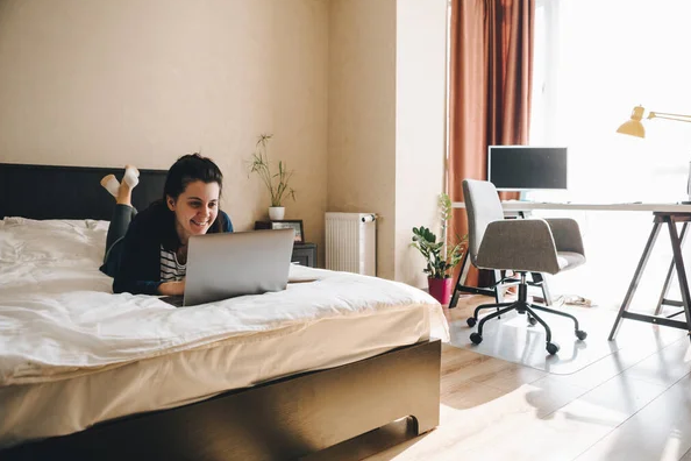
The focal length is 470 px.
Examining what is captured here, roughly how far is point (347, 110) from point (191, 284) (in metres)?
2.92

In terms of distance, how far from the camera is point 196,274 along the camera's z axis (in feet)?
4.18

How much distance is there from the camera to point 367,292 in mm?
1474

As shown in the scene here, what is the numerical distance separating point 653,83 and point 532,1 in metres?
1.19

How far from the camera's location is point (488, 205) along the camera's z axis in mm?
2949

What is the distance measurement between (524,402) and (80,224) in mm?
2335

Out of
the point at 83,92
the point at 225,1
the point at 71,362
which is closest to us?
the point at 71,362

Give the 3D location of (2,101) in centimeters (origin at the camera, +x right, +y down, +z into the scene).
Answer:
(-193, -73, 267)

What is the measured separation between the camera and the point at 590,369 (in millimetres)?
2178

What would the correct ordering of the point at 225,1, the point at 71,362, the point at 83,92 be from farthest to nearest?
the point at 225,1
the point at 83,92
the point at 71,362

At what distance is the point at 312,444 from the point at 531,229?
5.50 ft

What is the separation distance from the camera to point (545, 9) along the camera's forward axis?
160 inches

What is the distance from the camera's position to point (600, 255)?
3.78 m

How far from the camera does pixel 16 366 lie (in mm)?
867

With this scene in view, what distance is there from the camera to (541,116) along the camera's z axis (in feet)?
13.5

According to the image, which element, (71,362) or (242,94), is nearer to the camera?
(71,362)

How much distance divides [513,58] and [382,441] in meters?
3.49

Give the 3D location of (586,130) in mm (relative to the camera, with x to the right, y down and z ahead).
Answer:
(1945, -802, 3821)

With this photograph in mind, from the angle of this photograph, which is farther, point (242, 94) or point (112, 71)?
point (242, 94)

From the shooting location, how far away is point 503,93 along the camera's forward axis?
4.07 meters

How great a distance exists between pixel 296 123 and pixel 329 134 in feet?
1.11

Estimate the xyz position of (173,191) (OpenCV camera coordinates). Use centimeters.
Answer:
(-59, -13, 162)

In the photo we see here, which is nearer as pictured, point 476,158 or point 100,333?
point 100,333
